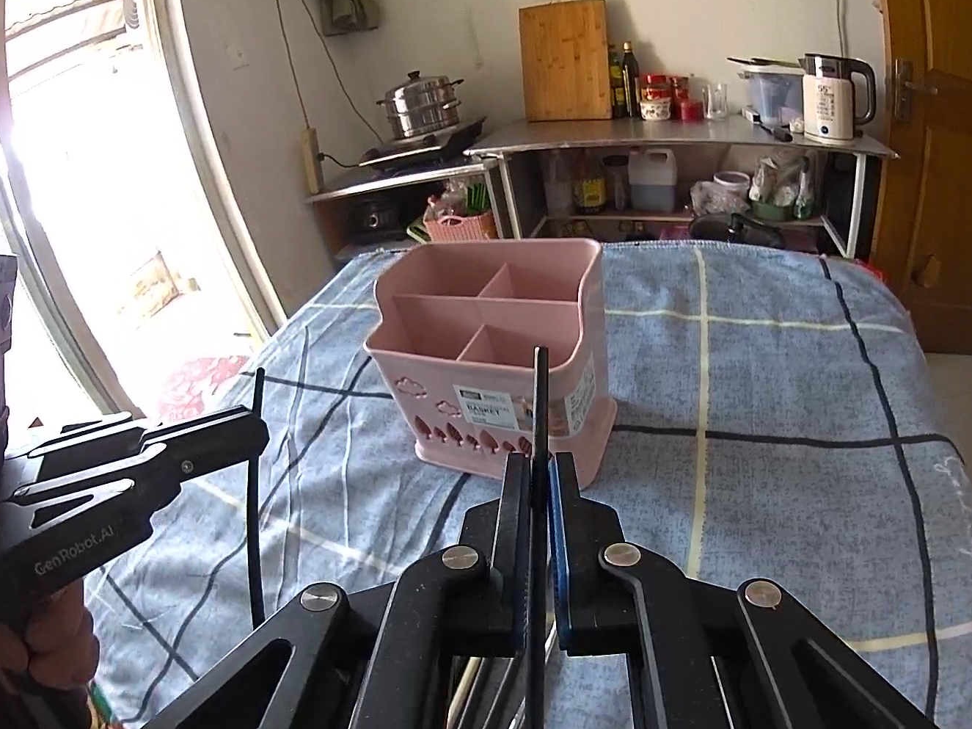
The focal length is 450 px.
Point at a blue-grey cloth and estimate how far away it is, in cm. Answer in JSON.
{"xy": [779, 443], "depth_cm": 28.8}
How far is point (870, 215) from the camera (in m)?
1.02
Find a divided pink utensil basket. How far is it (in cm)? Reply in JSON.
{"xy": [465, 310], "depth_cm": 29.1}
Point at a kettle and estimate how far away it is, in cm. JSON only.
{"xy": [828, 88], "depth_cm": 78.2}
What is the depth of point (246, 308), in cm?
136.8
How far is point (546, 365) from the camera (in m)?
0.15
